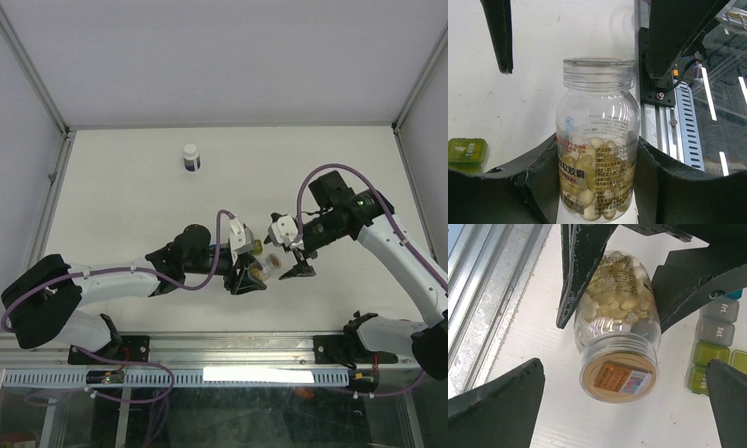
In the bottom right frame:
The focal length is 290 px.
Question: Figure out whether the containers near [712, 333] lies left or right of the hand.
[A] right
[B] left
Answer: [A]

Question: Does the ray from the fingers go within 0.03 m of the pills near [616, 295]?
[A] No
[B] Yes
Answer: [B]

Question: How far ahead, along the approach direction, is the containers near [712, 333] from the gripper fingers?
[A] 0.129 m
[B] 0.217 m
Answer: [A]

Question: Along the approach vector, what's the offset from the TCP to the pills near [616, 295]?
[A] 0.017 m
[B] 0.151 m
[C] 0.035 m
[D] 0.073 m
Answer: [C]

